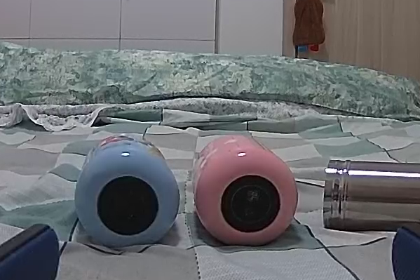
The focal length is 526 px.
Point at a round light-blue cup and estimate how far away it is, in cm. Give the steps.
Pixel: (126, 197)
Opposite edges: (74, 191), (179, 191)
Apparent size = 179 - 74 = 105 px
Actual size: about 8.0 cm
Depth = focal length * actual size / apparent size = 526 * 8.0 / 105 = 40.1 cm
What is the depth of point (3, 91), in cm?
118.5
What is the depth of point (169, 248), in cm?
36.9
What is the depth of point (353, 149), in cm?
83.8
